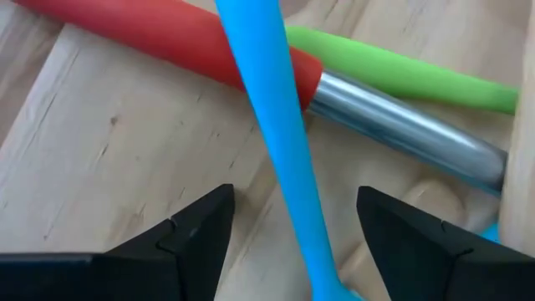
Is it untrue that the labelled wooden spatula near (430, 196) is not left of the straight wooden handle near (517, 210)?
yes
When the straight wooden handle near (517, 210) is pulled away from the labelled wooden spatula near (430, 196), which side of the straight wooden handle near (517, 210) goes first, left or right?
right
